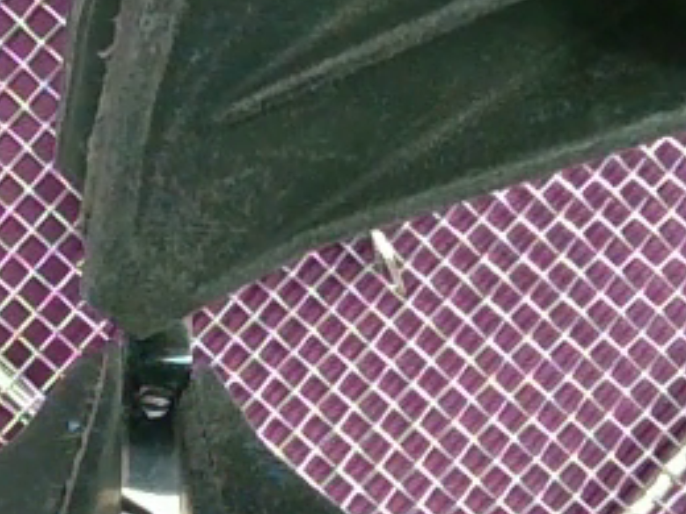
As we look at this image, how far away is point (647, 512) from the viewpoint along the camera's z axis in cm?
20.2

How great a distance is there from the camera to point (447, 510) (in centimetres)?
19.2

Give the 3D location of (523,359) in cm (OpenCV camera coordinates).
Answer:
(3.3, 1.9, 19.9)

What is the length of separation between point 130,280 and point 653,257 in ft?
0.386

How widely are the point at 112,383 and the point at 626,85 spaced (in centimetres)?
7.0

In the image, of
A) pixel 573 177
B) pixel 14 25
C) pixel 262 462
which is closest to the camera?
pixel 262 462

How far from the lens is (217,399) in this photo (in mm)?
127

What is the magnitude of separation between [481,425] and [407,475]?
0.66 inches

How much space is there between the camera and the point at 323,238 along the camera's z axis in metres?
0.119

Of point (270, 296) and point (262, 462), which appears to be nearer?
point (262, 462)

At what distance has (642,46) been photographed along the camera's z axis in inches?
4.27

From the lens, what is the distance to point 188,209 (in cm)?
11.4

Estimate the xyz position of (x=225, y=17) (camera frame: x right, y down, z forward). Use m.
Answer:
(-0.012, -0.024, 0.102)

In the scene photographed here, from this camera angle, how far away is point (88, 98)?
144 mm

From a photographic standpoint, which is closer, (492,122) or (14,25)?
(492,122)

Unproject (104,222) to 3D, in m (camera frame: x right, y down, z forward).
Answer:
(-0.028, -0.004, 0.117)

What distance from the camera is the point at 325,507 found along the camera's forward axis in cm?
9.5

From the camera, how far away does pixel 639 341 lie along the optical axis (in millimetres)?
202

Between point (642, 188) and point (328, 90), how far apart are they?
0.108 meters

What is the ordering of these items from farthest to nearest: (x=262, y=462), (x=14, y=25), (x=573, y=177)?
(x=573, y=177) > (x=14, y=25) > (x=262, y=462)

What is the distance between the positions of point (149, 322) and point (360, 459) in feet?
0.256
